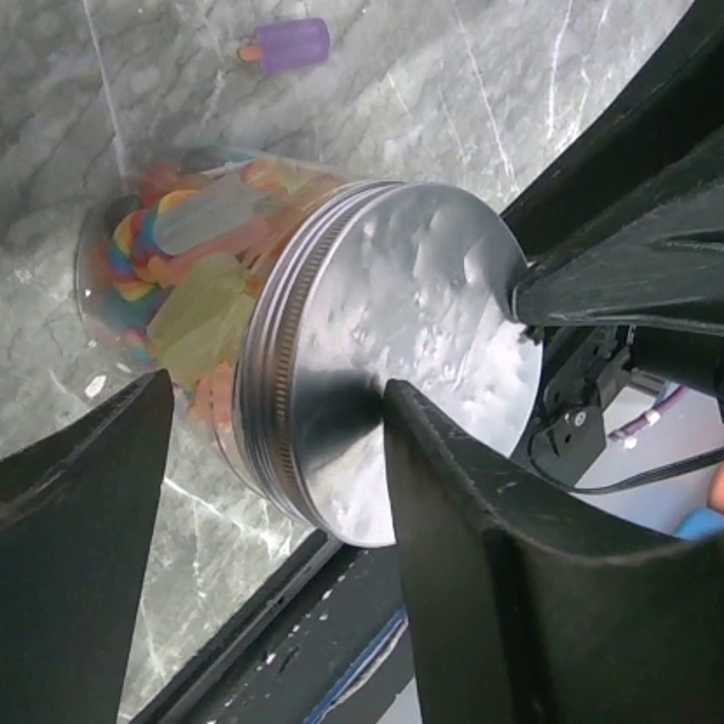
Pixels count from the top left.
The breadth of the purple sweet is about 1.4 centimetres.
